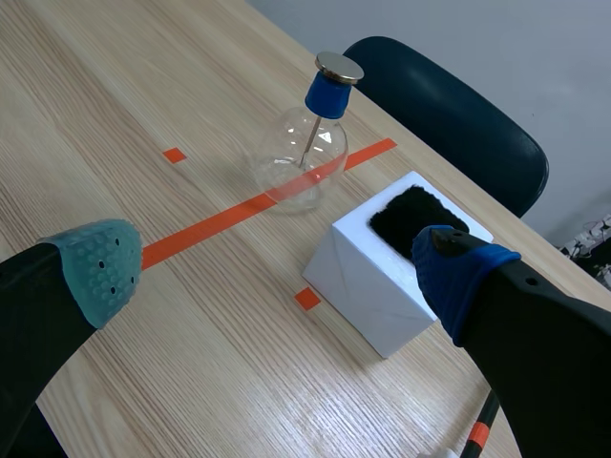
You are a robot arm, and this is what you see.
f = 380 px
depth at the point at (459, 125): 65 cm.
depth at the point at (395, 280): 30 cm.
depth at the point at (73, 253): 9 cm.
